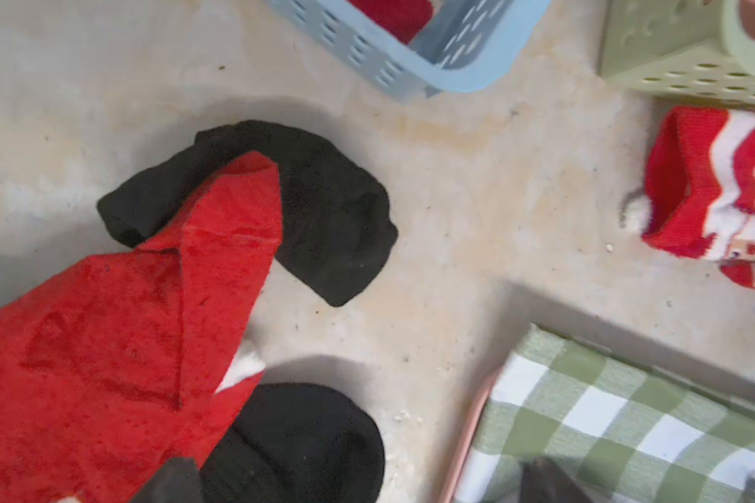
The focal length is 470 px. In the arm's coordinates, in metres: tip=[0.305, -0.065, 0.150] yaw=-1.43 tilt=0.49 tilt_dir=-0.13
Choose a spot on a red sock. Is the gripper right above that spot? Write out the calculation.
Red sock: pixel (90, 378)
Spot straight below the gripper: (307, 316)
Gap right in the image ≈ -0.085 m
Gap up in the image ≈ -0.011 m
Image right, in the arm's axes = (cos(yaw), sin(yaw)) = (cos(-1.43), sin(-1.43)) = (0.140, -0.990)
Image up, in the arm's axes = (-sin(yaw), cos(yaw)) = (0.990, 0.140)
Move = gap right × image right + gap up × image up = -0.085 × (0.140, -0.990) + (-0.011) × (0.990, 0.140) = (-0.023, 0.083) m
Goal = tip + move = (0.305, -0.065) + (-0.023, 0.083) = (0.282, 0.018) m
Length of the move = √((-0.023)² + 0.083²) = 0.086 m
Lined up (within 0.02 m)? 0.086 ≥ 0.02, so no
